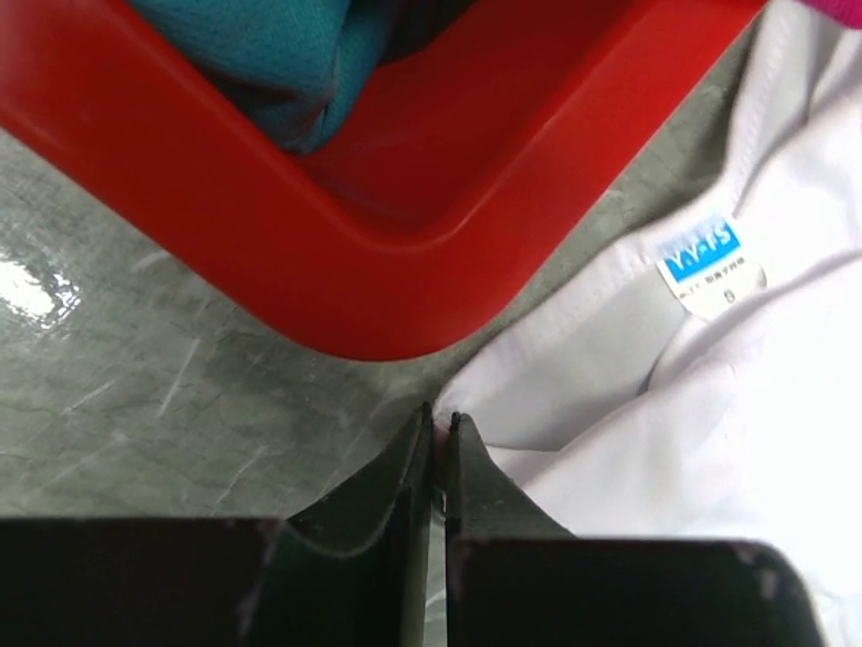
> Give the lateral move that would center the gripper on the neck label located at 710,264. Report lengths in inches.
right 3.2 inches
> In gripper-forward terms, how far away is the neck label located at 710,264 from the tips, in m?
0.055 metres
